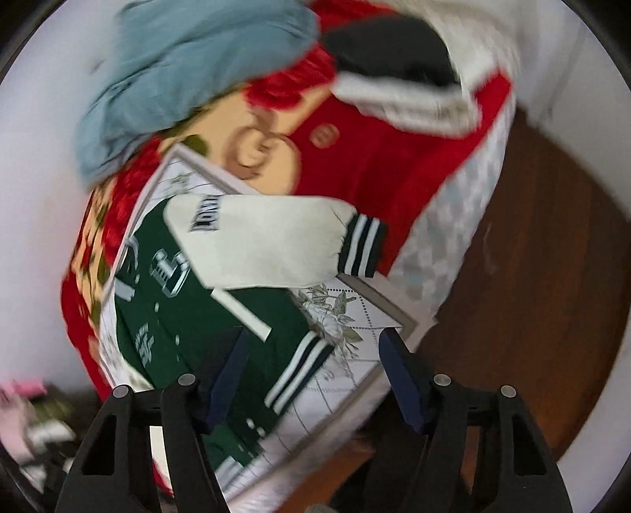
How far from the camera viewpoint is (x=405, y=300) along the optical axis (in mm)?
376

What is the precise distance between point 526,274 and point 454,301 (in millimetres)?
358

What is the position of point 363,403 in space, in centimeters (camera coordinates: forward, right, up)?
(37.1, 7.8, -24.8)

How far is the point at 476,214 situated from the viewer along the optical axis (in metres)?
0.352

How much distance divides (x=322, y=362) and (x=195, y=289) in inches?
11.78

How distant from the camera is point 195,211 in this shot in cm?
47.5

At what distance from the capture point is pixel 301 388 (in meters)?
0.393

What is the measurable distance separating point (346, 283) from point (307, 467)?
39.8 cm

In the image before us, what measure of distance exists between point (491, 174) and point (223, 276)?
1.833 feet

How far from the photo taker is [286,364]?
0.400m

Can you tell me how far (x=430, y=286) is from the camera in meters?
0.371

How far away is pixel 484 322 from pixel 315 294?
725mm

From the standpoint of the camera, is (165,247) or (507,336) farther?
(507,336)

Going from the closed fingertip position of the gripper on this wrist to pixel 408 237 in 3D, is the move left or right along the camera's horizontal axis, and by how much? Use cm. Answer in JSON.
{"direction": "right", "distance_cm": 14.4}

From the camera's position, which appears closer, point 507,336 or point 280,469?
point 280,469

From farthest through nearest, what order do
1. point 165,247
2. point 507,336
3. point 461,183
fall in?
point 507,336 → point 165,247 → point 461,183

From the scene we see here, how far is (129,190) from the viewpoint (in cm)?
60.2

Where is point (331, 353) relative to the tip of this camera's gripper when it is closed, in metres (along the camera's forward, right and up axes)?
(0.261, 0.020, -0.116)

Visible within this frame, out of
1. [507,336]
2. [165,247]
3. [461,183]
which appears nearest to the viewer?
[461,183]

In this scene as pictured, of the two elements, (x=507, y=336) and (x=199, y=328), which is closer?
(x=199, y=328)

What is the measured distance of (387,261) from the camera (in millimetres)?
381

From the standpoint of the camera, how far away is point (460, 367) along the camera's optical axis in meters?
0.736

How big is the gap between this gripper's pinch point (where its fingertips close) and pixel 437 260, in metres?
0.311

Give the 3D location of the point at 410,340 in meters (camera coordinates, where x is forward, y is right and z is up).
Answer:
(0.365, 0.150, -0.127)

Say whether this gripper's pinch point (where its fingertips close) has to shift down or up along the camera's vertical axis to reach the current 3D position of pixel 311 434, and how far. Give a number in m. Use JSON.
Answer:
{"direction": "down", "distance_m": 0.290}

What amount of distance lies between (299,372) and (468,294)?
2.303 feet

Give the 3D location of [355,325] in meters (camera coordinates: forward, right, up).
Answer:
(0.389, 0.059, -0.103)
